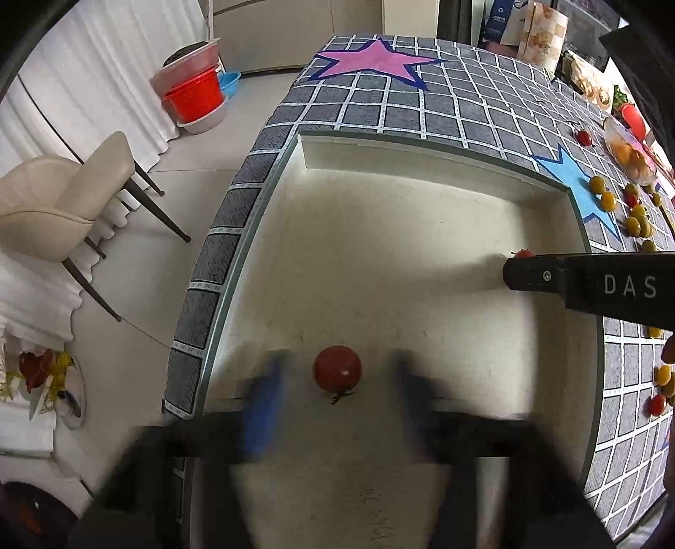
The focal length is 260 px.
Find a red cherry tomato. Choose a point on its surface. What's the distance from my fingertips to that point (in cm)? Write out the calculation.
Where the fingertips would meet: pixel (339, 355), depth ~ 13.1 cm
Red cherry tomato: pixel (337, 370), depth ~ 10.9 cm
Forward = object depth - fingertip depth = 10.9 - 13.1 = -2.2 cm
Right of the fingertips ~ -0.1 cm
Down from the fingertips ~ 0.1 cm
Straight-line distance = sqrt(forward**2 + right**2 + down**2) = sqrt((-2.2)**2 + (-0.1)**2 + 0.1**2) = 2.2 cm
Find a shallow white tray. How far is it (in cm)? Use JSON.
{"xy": [421, 146], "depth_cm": 14.8}
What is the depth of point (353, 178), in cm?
17.6
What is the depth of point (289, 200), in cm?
16.7
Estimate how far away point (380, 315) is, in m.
0.137
